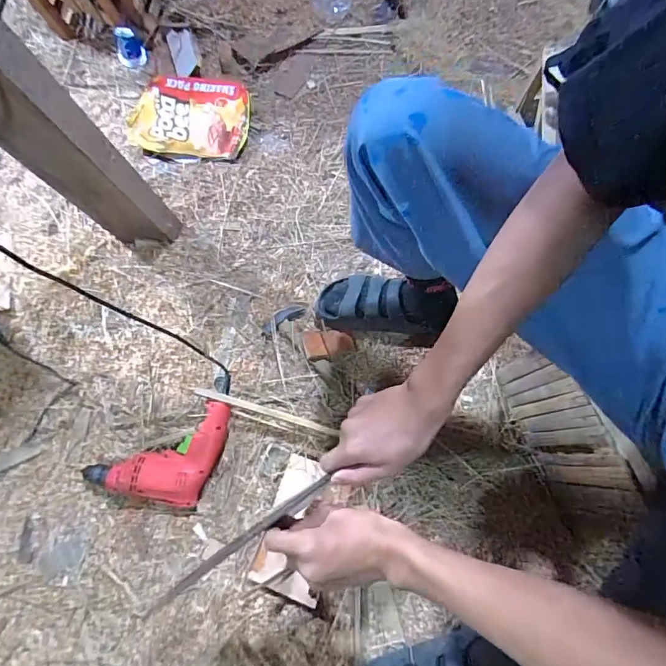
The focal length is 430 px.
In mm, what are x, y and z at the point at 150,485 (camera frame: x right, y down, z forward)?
(-298, 245, 724)

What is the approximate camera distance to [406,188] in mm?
375

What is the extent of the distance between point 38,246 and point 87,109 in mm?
429

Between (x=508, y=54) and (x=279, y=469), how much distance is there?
3.509ft

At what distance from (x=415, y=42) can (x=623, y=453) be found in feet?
3.37

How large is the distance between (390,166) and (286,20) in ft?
3.23

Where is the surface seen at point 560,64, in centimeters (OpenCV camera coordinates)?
(35.8, -42.4, 63.1)

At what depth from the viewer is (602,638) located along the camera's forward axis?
28.6 cm

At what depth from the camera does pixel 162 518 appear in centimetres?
75.9

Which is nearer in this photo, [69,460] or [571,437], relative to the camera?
[571,437]

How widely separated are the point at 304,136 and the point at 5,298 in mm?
727

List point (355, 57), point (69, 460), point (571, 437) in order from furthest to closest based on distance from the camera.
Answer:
point (355, 57) > point (69, 460) > point (571, 437)

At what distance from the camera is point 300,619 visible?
27.72 inches

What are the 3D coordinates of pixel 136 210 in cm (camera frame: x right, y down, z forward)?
(-35.3, -22.3, 75.3)

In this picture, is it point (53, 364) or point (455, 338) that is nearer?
point (455, 338)

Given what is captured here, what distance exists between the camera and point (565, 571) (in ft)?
2.22

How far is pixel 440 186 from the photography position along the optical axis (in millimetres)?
371

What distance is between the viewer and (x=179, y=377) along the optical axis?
80.9 cm

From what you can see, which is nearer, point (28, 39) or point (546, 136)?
point (546, 136)

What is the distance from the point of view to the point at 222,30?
1066 mm

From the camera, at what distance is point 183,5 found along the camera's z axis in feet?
3.48

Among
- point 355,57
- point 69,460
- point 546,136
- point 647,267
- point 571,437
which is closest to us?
point 647,267

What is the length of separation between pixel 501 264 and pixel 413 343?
0.47 m
